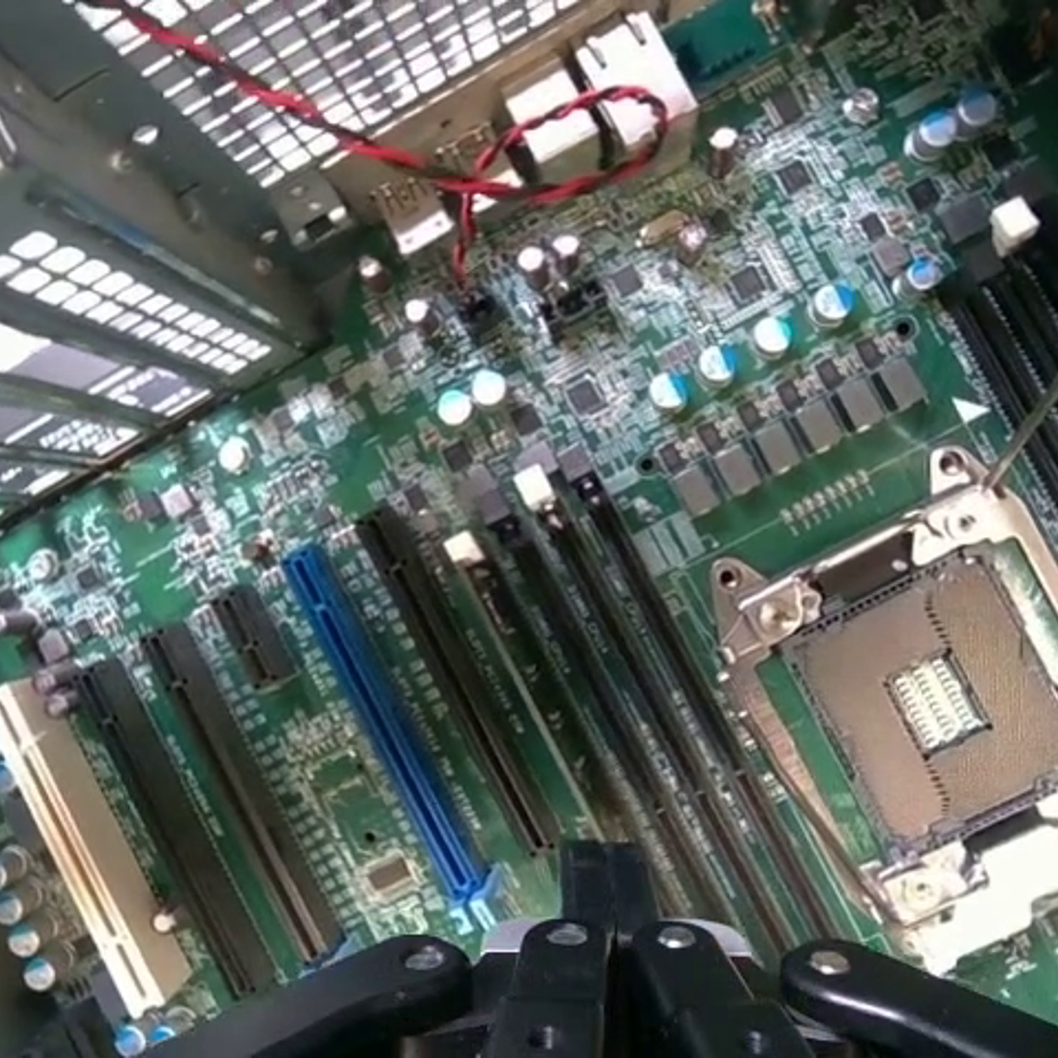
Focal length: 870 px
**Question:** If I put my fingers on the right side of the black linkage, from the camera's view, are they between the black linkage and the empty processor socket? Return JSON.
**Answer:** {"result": "yes"}

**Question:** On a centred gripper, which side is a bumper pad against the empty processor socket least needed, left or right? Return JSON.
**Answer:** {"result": "left"}

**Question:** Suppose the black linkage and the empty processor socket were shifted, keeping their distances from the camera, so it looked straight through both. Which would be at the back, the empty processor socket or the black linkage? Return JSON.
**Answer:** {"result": "the empty processor socket"}

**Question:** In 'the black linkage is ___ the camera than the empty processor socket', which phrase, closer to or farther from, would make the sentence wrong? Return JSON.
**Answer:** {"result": "farther from"}

